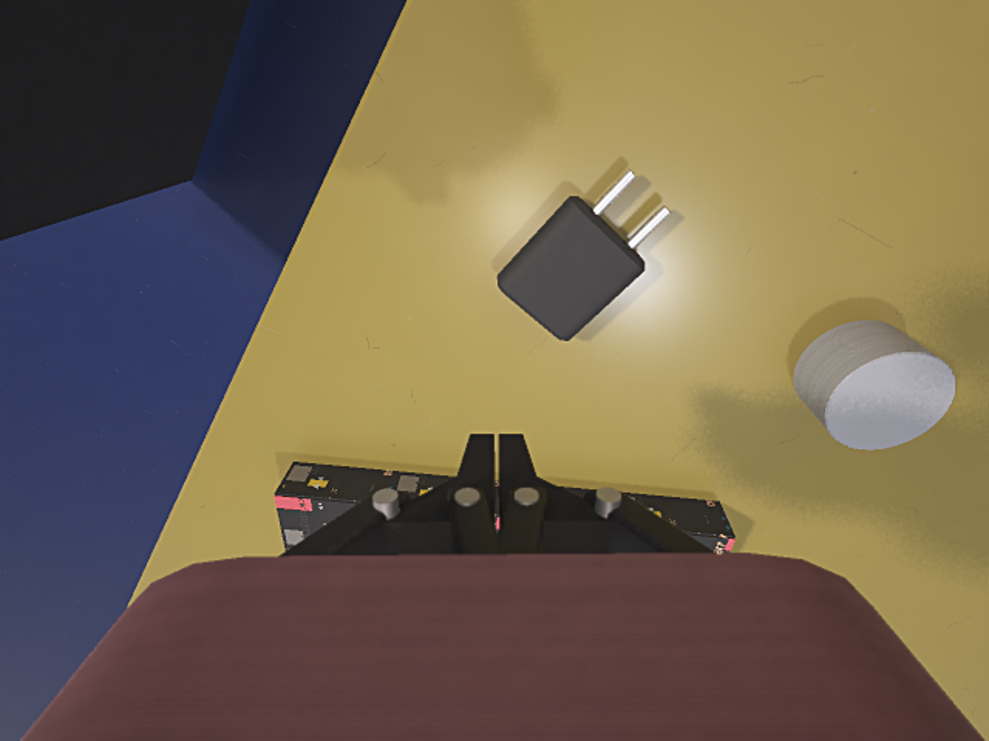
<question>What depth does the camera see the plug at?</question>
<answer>190 millimeters</answer>
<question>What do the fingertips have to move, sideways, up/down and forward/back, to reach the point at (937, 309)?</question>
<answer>Right 182 millimeters; up 7 millimeters; forward 97 millimeters</answer>
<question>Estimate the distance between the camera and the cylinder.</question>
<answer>194 millimeters</answer>
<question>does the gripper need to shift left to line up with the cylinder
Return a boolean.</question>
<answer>False</answer>
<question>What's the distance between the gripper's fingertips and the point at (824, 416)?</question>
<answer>156 millimeters</answer>
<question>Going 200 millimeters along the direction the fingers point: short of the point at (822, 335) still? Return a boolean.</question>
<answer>False</answer>
